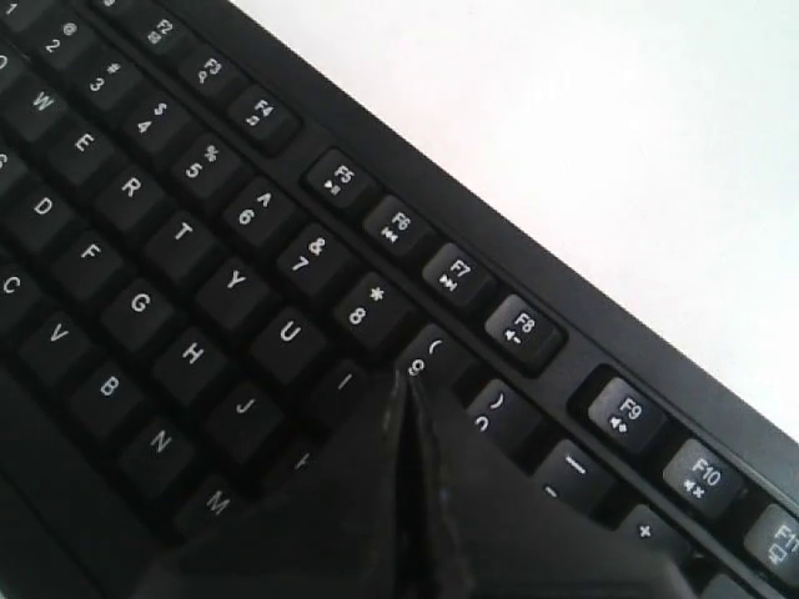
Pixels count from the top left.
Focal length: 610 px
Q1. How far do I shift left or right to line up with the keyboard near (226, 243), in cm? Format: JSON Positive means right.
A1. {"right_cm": -4.4}

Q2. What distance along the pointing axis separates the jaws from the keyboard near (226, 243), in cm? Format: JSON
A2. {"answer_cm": 4.6}

